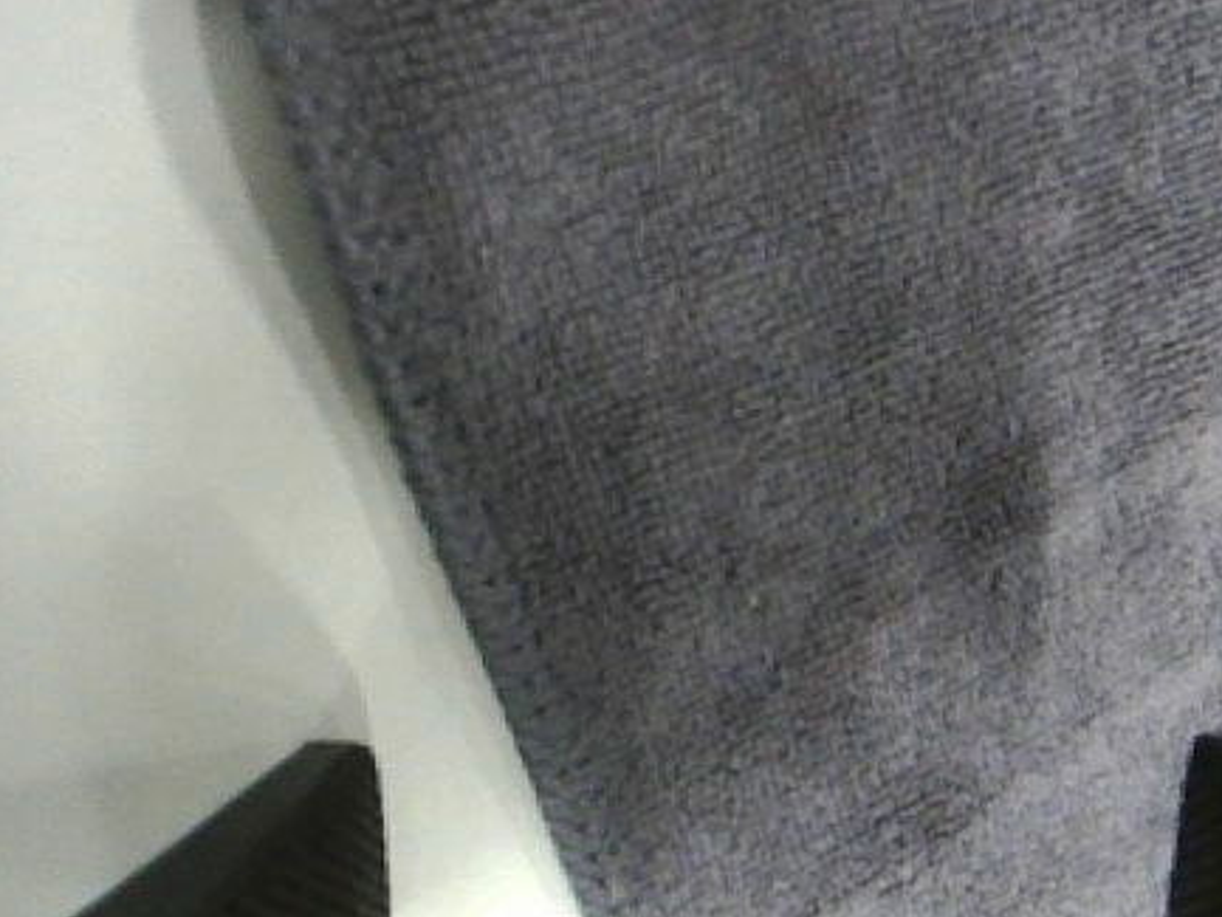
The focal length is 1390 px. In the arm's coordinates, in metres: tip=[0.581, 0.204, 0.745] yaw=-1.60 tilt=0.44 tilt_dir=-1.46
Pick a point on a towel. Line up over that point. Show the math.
Towel: pixel (1008, 424)
Spot straight below the gripper: (693, 746)
Offset right in the picture ≈ 0.036 m
Offset up in the picture ≈ 0.028 m
Picture right, in the arm's axes = (cos(yaw), sin(yaw)) = (cos(-1.60), sin(-1.60)) = (-0.029, -1.000)
Picture up, in the arm's axes = (-sin(yaw), cos(yaw)) = (1.000, -0.029)
Move = offset right × picture right + offset up × picture up = 0.036 × (-0.029, -1.000) + 0.028 × (1.000, -0.029) = (0.027, -0.037) m
Target = tip + move = (0.581, 0.204) + (0.027, -0.037) = (0.608, 0.167) m
Length of the move = √(0.027² + (-0.037)²) = 0.046 m
Lined up to begin with (within 0.02 m)? 0.046 ≥ 0.02, so no
